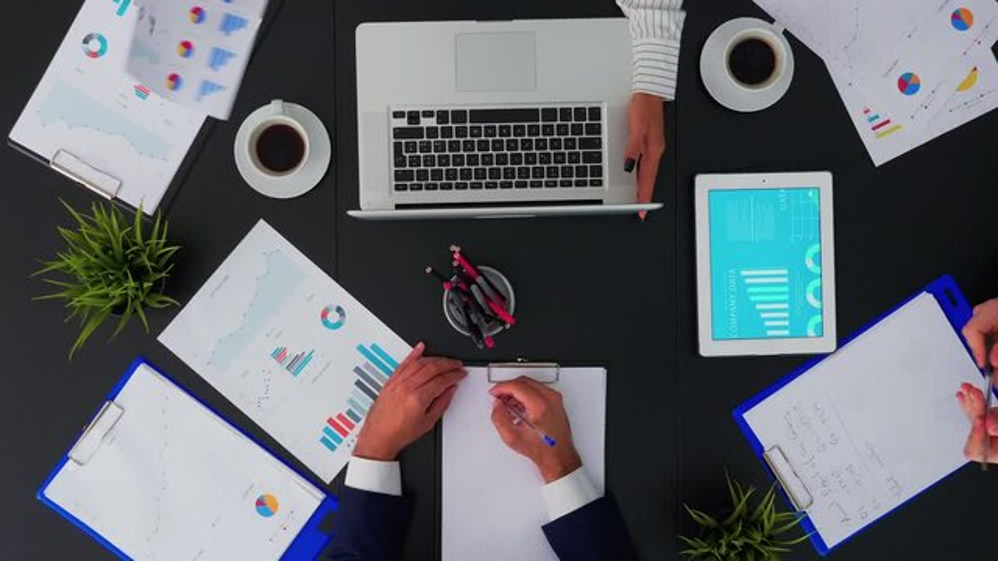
[request] I'm wondering how far the laptop located at column 493, row 119 is from the clipboard with papers located at column 867, row 416.
[reply] 0.63 meters
[request] Report the depth value at the laptop keyboard.
[reply] 1.17 meters
[request] Please tell me the depth of the blue clipboard located at column 956, row 321 as seen from the camera.
[reply] 1.22 meters
[request] Tell me the distance between the tablet located at column 764, row 264 and the colorful chart document located at column 287, row 349.
[reply] 0.64 meters
[request] Distance from camera to the colorful chart document located at column 287, row 349: does it exceed 2.4 meters? Reply YES or NO.
[reply] NO
[request] How far away from the viewer does the laptop sit?
[reply] 1.17 meters
